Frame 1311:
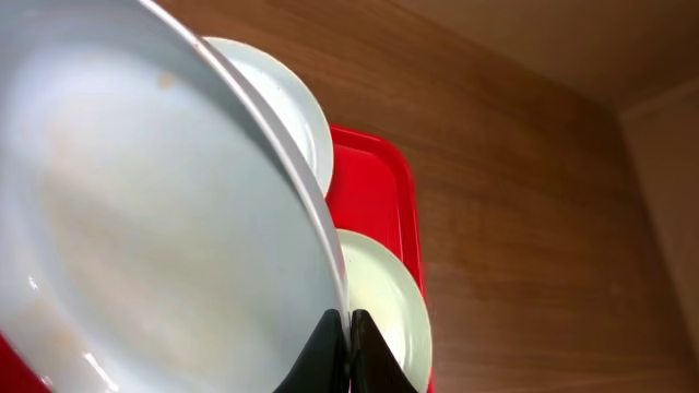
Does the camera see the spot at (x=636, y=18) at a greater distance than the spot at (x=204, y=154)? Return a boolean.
true
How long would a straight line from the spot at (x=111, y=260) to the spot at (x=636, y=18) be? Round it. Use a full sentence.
The distance of the spot at (x=111, y=260) from the spot at (x=636, y=18) is about 29 inches.
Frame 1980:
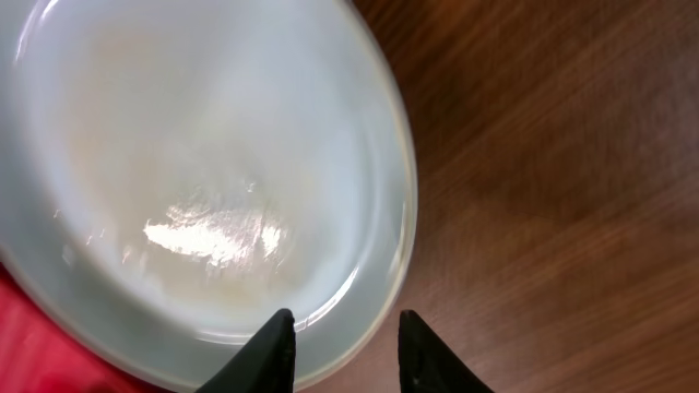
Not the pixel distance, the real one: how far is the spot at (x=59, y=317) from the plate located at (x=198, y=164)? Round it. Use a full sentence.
A straight line from the spot at (x=59, y=317) to the plate located at (x=198, y=164) would be 4 inches long.
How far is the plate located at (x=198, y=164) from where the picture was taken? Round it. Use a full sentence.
The plate located at (x=198, y=164) is at a depth of 6 inches.
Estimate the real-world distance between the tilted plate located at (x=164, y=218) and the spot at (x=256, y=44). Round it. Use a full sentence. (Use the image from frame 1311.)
Measured point to point, the tilted plate located at (x=164, y=218) and the spot at (x=256, y=44) are 12 inches apart.
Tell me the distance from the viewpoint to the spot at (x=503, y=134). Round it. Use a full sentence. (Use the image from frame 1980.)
The spot at (x=503, y=134) lies at roughly 5 inches from the camera.
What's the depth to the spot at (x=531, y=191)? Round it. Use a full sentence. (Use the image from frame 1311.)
Looking through the camera, the spot at (x=531, y=191) is about 21 inches away.
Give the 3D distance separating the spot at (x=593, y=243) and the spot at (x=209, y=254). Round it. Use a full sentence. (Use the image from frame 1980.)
The actual distance between the spot at (x=593, y=243) and the spot at (x=209, y=254) is close to 6 inches.
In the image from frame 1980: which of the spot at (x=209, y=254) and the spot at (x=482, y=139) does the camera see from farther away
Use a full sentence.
Comparing how far the spot at (x=209, y=254) and the spot at (x=482, y=139) are from the camera, the farther is the spot at (x=209, y=254).
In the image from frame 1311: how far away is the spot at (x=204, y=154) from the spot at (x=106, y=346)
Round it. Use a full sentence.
Going straight from the spot at (x=106, y=346) to the spot at (x=204, y=154) covers 4 inches.
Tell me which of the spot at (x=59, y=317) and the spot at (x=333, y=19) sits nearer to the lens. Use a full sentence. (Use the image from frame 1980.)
Looking at the spot at (x=59, y=317) and the spot at (x=333, y=19), what sits nearer the lens is the spot at (x=333, y=19).
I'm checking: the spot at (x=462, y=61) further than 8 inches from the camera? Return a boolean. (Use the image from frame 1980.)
false
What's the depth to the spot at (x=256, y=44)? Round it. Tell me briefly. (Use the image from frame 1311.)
The spot at (x=256, y=44) is at a depth of 15 inches.
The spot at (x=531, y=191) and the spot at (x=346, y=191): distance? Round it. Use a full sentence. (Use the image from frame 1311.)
The spot at (x=531, y=191) and the spot at (x=346, y=191) are 13 inches apart.
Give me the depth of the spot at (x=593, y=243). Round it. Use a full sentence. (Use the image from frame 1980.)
Measured from the camera, the spot at (x=593, y=243) is 5 inches away.
